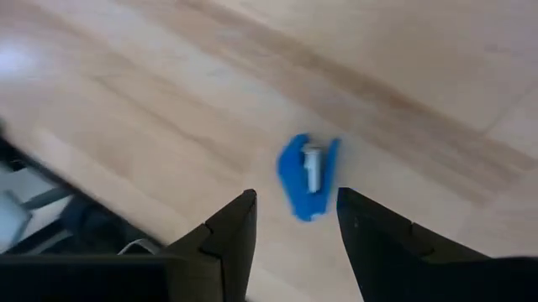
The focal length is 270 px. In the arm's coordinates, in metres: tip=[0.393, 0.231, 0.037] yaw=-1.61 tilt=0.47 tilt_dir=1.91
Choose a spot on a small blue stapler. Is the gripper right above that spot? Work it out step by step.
Small blue stapler: pixel (308, 174)
Spot straight below the gripper: (309, 177)
Offset right in the image ~ 0.000 m
Offset up in the image ~ 0.000 m
Image right, in the arm's axes = (cos(yaw), sin(yaw)) = (cos(-1.61), sin(-1.61)) = (-0.039, -0.999)
Image up, in the arm's axes = (-sin(yaw), cos(yaw)) = (0.999, -0.039)
Move = offset right * image right + offset up * image up = 0.000 * (-0.039, -0.999) + 0.000 * (0.999, -0.039) = (0.000, 0.000) m
Target = tip + move = (0.393, 0.231) + (0.000, 0.000) = (0.393, 0.231) m
Distance to move = sqrt(0.000**2 + 0.000**2) = 0.000 m
Lined up (within 0.02 m)? 0.000 < 0.02, so yes
